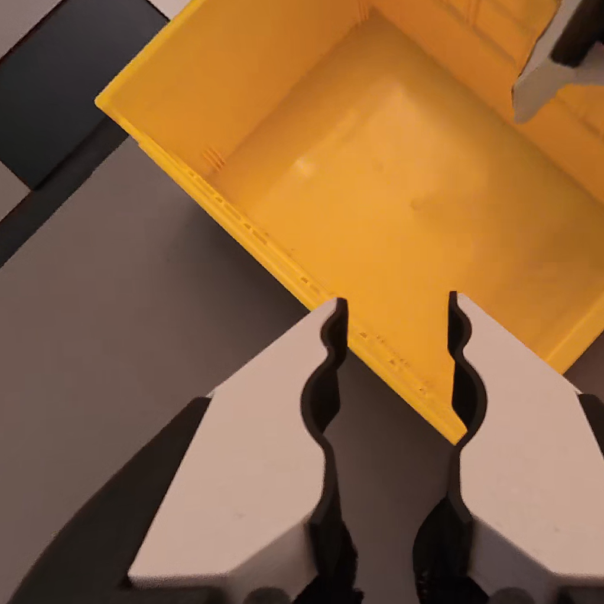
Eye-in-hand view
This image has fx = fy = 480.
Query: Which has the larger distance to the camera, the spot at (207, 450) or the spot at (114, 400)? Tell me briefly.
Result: It's the spot at (114, 400).
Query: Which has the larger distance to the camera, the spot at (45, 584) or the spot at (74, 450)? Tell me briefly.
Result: It's the spot at (74, 450).
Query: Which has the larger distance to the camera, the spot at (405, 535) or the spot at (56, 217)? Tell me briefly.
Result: It's the spot at (56, 217).
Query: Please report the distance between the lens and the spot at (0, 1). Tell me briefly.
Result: It's 45.4 centimeters away.
